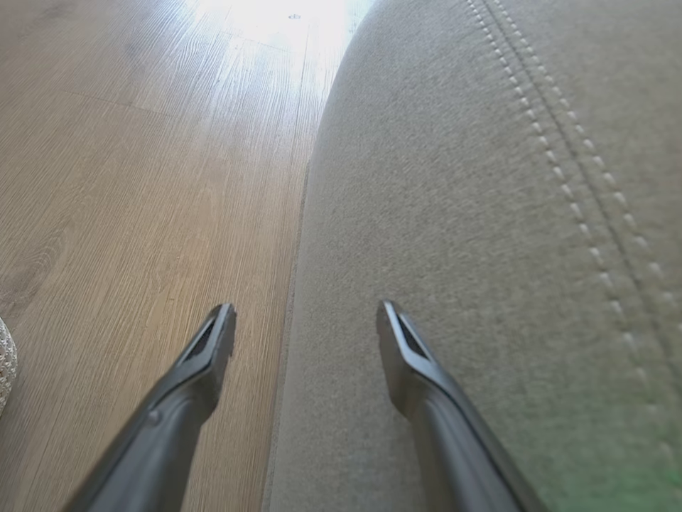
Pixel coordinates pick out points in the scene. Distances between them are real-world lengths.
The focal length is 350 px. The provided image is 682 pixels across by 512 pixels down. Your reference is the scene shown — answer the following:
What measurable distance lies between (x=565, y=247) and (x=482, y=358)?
3.7cm

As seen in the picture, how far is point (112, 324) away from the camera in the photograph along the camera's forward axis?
342mm

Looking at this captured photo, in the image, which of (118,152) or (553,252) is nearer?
(553,252)

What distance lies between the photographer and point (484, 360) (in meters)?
0.103

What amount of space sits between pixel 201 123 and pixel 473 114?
502 mm

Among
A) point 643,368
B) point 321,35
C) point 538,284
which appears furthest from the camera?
point 321,35

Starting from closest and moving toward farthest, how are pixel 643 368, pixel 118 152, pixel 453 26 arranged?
1. pixel 643 368
2. pixel 453 26
3. pixel 118 152

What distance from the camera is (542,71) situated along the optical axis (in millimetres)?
127

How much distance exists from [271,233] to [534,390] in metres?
0.407

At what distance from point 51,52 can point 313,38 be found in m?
0.520

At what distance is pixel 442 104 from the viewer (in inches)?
6.15

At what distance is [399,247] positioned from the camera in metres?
0.146

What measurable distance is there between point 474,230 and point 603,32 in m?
0.082

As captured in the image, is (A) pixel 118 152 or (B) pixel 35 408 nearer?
(B) pixel 35 408

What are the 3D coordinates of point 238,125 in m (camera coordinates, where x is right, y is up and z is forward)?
(-0.168, 0.213, 0.560)

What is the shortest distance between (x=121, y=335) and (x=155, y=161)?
25.2 cm

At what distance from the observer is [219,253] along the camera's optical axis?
1.402ft

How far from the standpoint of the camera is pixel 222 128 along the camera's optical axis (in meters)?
0.544

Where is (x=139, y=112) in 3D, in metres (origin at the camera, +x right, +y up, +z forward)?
(-0.307, 0.219, 0.503)

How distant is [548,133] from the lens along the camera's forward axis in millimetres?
114

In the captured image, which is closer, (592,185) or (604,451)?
(604,451)

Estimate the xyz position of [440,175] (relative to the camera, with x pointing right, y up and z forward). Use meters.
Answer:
(0.038, 0.031, 0.142)

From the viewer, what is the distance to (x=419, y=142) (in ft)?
0.520
